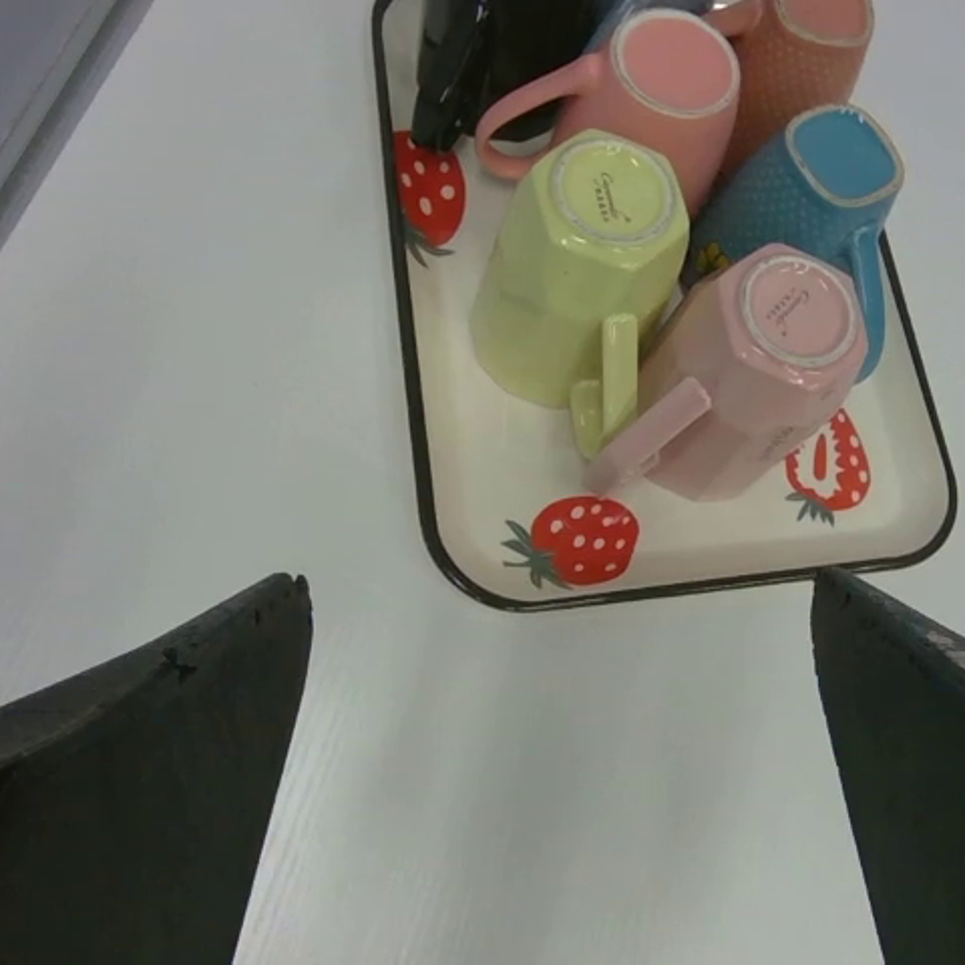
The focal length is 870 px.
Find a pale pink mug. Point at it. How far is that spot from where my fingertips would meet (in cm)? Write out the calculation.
Where the fingertips would meet: pixel (557, 593), depth: about 14.9 cm
Pale pink mug: pixel (758, 362), depth: about 31.8 cm
Forward = object depth - fingertip depth = 31.8 - 14.9 = 16.9 cm
Right of the fingertips: about 7.2 cm
Down from the fingertips: about -6.3 cm
Total distance = sqrt(forward^2 + right^2 + down^2) = sqrt(16.9^2 + 7.2^2 + (-6.3)^2) = 19.4 cm
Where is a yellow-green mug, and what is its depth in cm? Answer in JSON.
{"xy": [588, 262], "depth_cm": 31.8}
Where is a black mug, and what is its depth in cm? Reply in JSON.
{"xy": [477, 51], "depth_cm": 38.7}
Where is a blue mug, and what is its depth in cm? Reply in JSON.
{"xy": [799, 191], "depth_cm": 36.0}
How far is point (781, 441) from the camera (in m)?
0.349
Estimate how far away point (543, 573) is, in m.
0.387
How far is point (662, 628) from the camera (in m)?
0.395
